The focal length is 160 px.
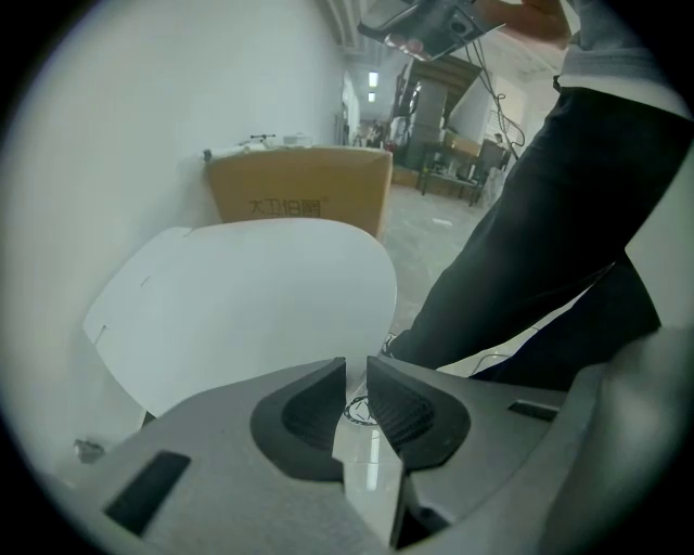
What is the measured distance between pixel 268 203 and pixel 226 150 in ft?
1.12

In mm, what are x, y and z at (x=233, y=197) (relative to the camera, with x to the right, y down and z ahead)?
(-547, -373, 605)

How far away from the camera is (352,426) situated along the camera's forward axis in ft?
1.49

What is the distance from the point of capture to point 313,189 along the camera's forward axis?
1.895ft

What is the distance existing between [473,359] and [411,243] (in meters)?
0.95

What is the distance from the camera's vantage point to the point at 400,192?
2368 mm

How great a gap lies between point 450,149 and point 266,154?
3218 mm

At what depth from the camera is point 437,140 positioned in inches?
88.31

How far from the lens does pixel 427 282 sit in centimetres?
98.7

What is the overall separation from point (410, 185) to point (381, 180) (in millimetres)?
2720

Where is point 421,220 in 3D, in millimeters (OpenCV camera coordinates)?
(737, -640, 1657)

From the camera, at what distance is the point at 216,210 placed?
0.65 metres

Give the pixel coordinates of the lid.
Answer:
[249,302]

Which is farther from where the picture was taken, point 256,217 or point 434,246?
point 434,246

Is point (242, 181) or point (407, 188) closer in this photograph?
point (242, 181)

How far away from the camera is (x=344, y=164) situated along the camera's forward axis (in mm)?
510

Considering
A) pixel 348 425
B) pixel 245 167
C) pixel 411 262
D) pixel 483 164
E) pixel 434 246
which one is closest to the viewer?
pixel 348 425

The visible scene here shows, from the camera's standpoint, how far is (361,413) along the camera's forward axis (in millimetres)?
483
